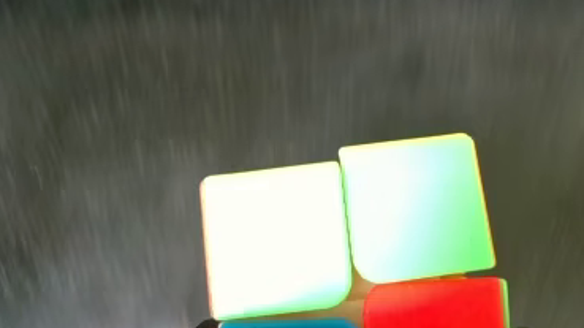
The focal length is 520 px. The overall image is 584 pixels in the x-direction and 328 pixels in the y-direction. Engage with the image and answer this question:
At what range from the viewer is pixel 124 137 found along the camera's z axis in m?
0.213

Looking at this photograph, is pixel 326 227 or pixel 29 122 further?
pixel 29 122

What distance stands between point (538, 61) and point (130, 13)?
0.562ft

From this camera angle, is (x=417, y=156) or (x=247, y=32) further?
(x=247, y=32)

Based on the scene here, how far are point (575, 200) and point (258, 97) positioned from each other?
0.434 feet

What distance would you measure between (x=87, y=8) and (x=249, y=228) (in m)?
0.173

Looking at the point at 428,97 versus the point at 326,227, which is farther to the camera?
the point at 428,97

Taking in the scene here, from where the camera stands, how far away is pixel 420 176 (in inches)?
3.54

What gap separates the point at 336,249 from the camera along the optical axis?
8.8 centimetres

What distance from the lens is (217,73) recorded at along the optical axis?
0.217 meters

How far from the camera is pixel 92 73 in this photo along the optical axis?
0.724 feet

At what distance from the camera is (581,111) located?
0.656 feet

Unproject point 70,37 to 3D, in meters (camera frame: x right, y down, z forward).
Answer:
(-0.088, -0.051, 0.225)

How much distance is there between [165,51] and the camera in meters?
0.221

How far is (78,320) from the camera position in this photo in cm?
19.7

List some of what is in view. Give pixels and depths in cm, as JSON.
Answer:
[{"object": "colour cube", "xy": [356, 281], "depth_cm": 8.8}]

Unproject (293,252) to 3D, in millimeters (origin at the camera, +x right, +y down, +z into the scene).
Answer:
(1, 15, 90)

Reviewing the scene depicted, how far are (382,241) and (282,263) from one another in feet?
0.057
